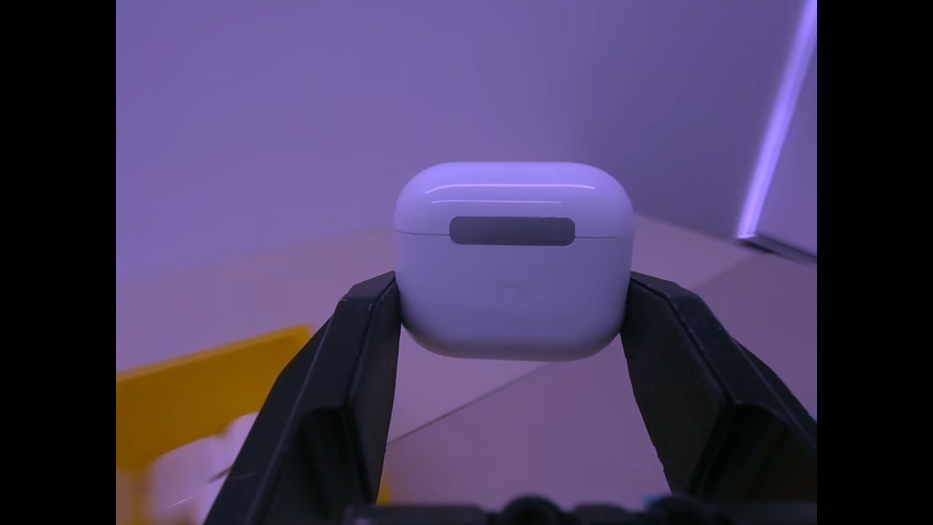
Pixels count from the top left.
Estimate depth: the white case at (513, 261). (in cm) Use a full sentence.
The range from the camera to the white case at (513, 261) is 8.5 cm.
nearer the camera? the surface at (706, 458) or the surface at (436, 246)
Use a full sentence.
Between the surface at (706, 458) and the surface at (436, 246), the one that comes first in depth is the surface at (706, 458).
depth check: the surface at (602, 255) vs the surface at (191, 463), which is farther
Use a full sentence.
Depth comparison of the surface at (602, 255) and the surface at (191, 463): the farther is the surface at (191, 463).
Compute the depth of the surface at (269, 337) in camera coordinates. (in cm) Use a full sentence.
Along the camera's viewing axis, the surface at (269, 337) is 27.9 cm out.
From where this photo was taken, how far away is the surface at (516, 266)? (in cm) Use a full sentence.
The distance between the lens and the surface at (516, 266) is 8.5 cm.
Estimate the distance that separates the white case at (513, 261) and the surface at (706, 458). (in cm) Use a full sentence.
Measured point to point, the white case at (513, 261) and the surface at (706, 458) are 4.5 cm apart.
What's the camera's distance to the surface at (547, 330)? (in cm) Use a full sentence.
The camera sees the surface at (547, 330) at a depth of 8.8 cm.
